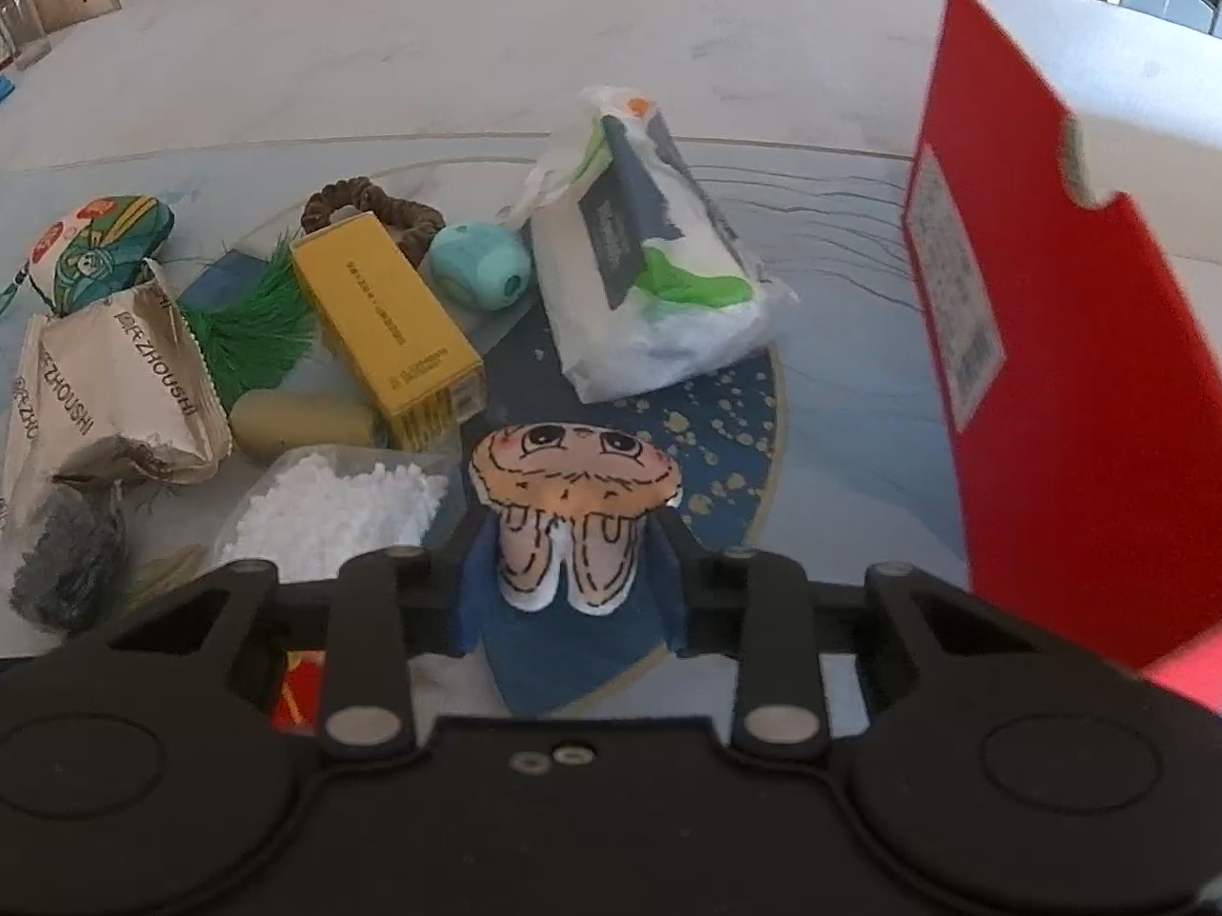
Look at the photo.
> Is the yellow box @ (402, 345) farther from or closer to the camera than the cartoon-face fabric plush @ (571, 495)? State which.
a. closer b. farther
b
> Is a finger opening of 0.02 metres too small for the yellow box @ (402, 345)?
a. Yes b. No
a
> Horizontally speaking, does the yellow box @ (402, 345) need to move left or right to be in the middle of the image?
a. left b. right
b
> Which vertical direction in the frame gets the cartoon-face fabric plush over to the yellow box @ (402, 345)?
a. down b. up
b
